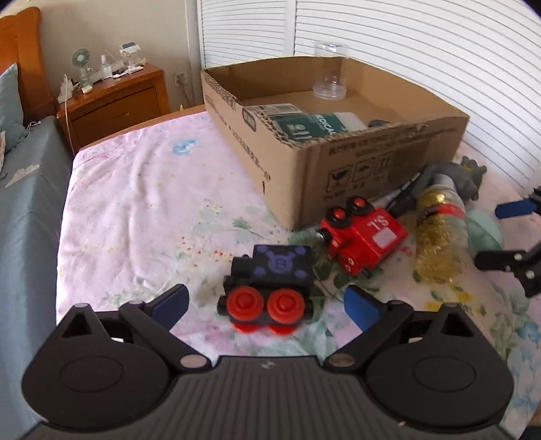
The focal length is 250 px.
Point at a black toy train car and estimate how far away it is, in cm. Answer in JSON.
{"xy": [267, 286], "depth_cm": 13.0}
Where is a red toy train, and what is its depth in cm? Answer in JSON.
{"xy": [357, 234], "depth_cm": 15.6}
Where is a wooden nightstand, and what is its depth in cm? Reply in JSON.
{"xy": [126, 101], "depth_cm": 80.5}
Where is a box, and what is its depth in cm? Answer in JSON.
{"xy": [299, 179], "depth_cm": 14.8}
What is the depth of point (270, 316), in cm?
12.0
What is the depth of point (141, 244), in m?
0.183
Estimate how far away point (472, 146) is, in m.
0.388
